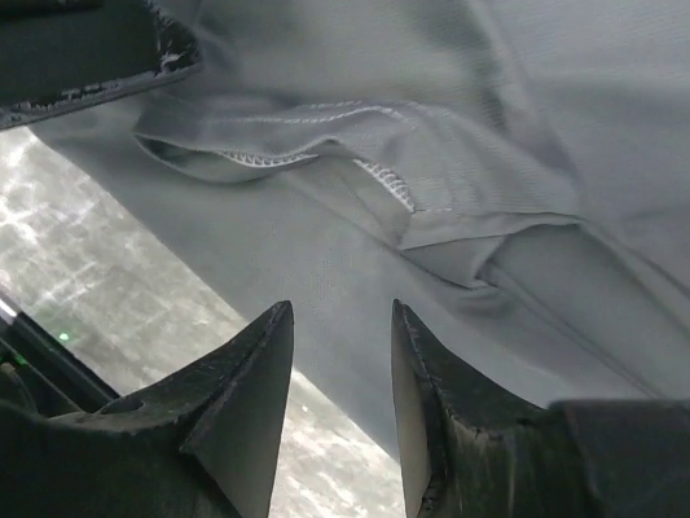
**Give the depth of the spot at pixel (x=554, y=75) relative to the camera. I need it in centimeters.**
The distance between the lens and the spot at pixel (x=554, y=75) is 16.2 centimeters.

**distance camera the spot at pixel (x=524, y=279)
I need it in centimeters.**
Seen from the camera, the spot at pixel (x=524, y=279) lies at a depth of 18.7 centimeters.

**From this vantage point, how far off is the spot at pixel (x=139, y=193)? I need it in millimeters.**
Measured from the camera, the spot at pixel (x=139, y=193) is 228 millimeters away.

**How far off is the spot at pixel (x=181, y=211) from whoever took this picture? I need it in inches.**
From the lens, the spot at pixel (x=181, y=211) is about 8.9 inches away.

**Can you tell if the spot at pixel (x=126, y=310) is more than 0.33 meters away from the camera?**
No

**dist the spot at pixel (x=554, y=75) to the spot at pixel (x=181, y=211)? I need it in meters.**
Taking depth into account, the spot at pixel (x=554, y=75) and the spot at pixel (x=181, y=211) are 0.160 meters apart.

